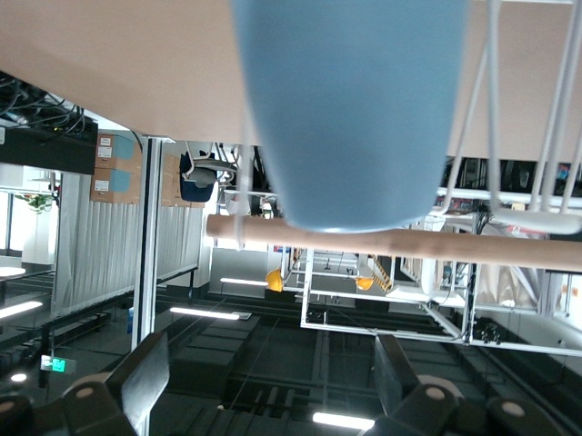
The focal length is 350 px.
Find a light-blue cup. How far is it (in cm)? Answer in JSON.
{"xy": [350, 79], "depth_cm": 9.8}
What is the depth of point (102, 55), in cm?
40.2
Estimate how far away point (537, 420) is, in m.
0.09
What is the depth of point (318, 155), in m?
0.11
